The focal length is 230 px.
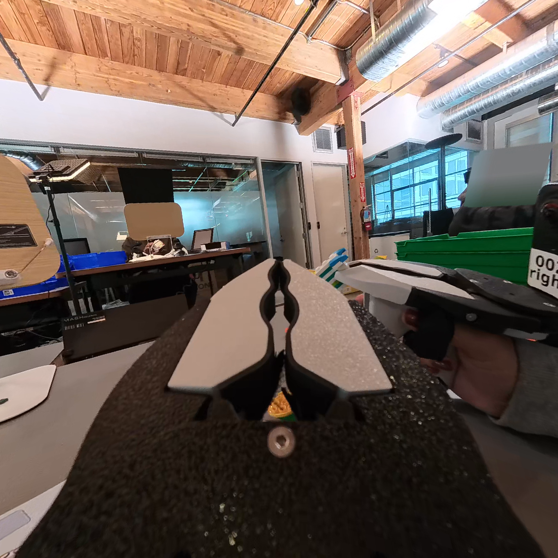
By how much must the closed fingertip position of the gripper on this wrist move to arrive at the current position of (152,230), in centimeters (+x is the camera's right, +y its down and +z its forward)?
(-85.1, -31.9, 142.5)

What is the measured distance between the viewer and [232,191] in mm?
4144

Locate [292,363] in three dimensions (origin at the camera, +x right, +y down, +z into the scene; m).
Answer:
(0.004, 0.025, 0.071)

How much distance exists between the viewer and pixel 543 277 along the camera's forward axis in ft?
0.571

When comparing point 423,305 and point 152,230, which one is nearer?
point 423,305

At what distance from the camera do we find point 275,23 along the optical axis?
2805 mm

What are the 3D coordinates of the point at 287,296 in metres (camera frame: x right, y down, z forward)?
(0.004, 0.007, 0.100)

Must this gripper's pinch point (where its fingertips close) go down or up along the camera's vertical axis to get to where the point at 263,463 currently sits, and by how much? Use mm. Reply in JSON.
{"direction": "down", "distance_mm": 46}

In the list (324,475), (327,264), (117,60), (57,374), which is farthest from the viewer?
(117,60)

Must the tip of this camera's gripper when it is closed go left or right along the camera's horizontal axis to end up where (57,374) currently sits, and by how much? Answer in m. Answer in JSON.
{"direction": "left", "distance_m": 0.355}

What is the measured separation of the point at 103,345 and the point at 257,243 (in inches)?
158.08

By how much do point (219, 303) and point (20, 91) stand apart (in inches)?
178.08

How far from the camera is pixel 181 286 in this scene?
1700 mm

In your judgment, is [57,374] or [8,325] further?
[8,325]

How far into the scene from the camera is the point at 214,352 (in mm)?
73

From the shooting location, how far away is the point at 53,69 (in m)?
2.784

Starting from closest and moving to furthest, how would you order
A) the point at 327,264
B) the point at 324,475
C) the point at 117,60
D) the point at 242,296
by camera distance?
the point at 324,475
the point at 242,296
the point at 327,264
the point at 117,60

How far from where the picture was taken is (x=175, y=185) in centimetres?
367.7

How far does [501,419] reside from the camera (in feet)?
0.583

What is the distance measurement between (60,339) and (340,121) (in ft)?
18.906

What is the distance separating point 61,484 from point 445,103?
574.9cm

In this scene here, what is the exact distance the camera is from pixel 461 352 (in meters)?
0.181

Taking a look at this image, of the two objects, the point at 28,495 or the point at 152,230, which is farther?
the point at 152,230

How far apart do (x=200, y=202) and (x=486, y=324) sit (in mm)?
4188

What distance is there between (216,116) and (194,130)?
1.508 ft

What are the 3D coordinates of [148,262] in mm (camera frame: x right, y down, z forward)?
(-862, -108, 1541)

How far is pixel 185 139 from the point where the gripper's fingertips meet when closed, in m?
4.324
